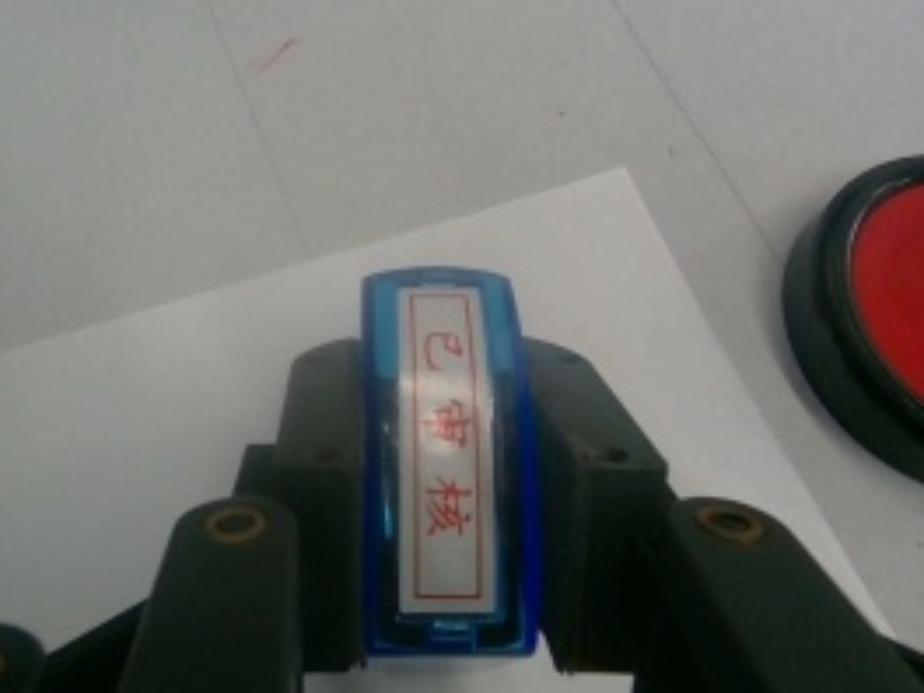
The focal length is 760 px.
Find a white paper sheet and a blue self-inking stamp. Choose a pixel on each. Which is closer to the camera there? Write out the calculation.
White paper sheet: pixel (92, 425), depth ≈ 14.0 cm
Blue self-inking stamp: pixel (453, 572), depth ≈ 8.6 cm
Compare the depths: 8.6 < 14.0
Closer to the camera: blue self-inking stamp
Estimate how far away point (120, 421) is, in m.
0.141
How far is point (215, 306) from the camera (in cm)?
15.0
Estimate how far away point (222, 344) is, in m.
0.147
